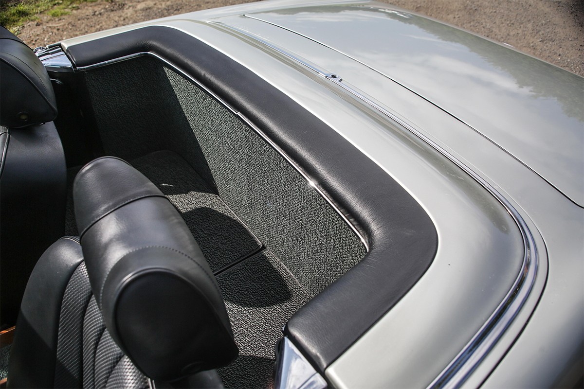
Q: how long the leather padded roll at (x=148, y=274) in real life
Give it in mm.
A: 260 millimeters
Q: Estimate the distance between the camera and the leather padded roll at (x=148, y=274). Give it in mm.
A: 516 millimeters
